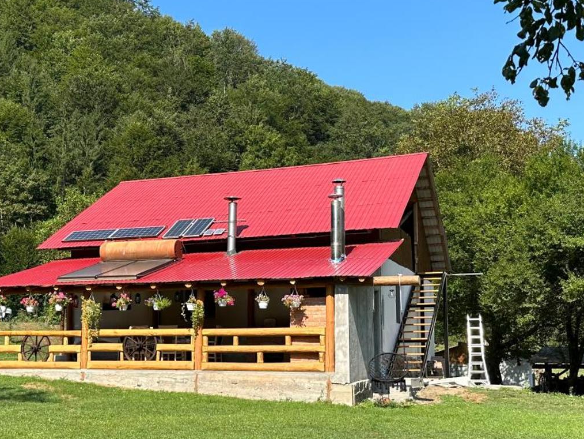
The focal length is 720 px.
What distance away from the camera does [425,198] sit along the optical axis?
23.8 metres

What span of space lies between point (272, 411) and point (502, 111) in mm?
34194

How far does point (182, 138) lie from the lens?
244ft

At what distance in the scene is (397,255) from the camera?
841 inches

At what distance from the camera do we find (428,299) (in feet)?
76.8

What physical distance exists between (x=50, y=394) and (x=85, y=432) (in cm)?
541

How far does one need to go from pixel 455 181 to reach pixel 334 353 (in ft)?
70.2

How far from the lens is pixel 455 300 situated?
96.4ft

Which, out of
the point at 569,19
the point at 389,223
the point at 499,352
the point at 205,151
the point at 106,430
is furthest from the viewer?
the point at 205,151

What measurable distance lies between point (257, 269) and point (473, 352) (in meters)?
10.0

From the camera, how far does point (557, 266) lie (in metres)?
26.9

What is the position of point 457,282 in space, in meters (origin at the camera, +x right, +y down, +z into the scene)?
(6.48, 2.56, 29.31)

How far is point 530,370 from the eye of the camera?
31.9 metres

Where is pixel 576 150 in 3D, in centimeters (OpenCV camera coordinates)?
(1351, -320, 3668)

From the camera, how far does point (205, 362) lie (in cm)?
1721

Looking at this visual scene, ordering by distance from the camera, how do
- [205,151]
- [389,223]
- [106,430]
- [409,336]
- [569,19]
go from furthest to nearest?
[205,151]
[409,336]
[389,223]
[106,430]
[569,19]

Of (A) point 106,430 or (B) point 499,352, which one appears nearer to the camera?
(A) point 106,430

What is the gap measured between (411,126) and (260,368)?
4754 centimetres

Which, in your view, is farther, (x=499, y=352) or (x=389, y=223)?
(x=499, y=352)

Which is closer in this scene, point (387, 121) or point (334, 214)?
point (334, 214)

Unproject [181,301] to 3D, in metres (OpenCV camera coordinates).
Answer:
(-3.04, 2.26, 19.40)

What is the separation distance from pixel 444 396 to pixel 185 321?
724cm

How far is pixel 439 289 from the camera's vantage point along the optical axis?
25613 millimetres
